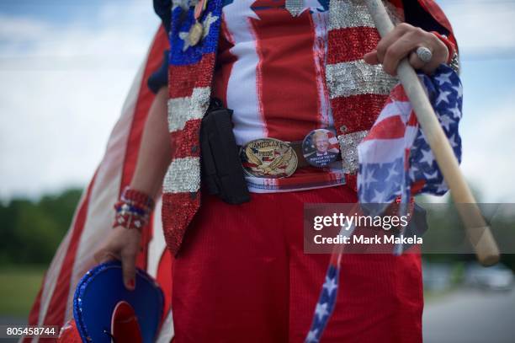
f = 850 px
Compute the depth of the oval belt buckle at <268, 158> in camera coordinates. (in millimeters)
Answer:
Around 1311 millimeters
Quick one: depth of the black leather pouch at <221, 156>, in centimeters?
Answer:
Around 132.9 centimeters
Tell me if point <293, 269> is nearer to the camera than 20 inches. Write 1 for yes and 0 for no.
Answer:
0
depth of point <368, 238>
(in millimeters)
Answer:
Around 1274 millimeters
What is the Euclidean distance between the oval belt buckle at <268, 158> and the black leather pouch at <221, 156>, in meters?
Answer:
Around 0.076 meters
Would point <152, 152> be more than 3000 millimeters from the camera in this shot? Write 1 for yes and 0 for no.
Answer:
0
